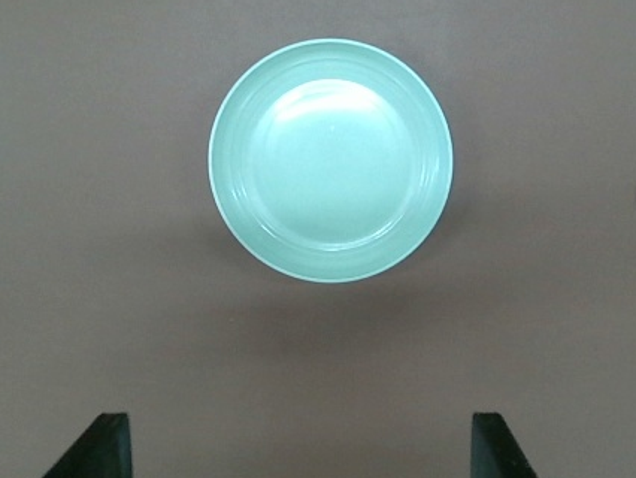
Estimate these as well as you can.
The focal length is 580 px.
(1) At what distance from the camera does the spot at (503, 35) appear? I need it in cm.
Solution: Somewhere near 46.4 centimeters.
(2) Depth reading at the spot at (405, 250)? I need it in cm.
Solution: Roughly 48.1 centimeters.
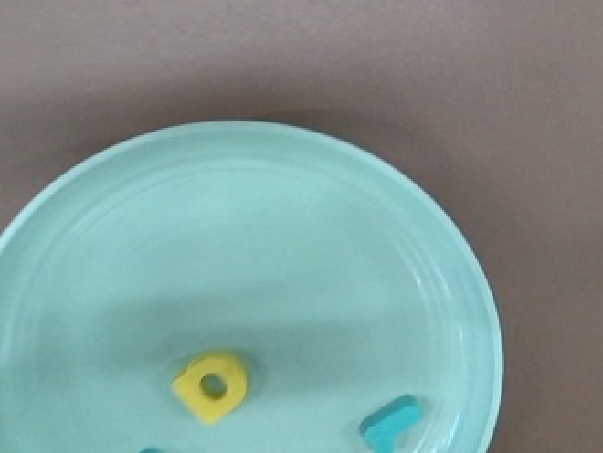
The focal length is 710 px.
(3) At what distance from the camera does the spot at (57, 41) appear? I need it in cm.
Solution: Somewhere near 24.6 centimeters.
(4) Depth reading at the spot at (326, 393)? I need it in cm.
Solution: Roughly 28.5 centimeters.
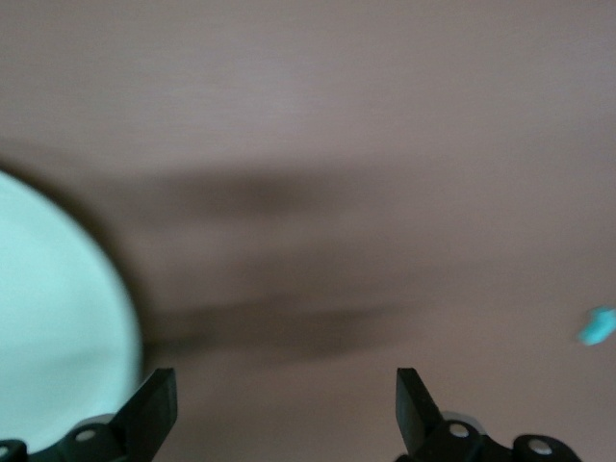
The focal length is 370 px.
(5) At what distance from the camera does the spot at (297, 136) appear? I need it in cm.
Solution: Somewhere near 20.7 centimeters.
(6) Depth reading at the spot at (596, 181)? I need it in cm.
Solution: Roughly 24.3 centimeters.
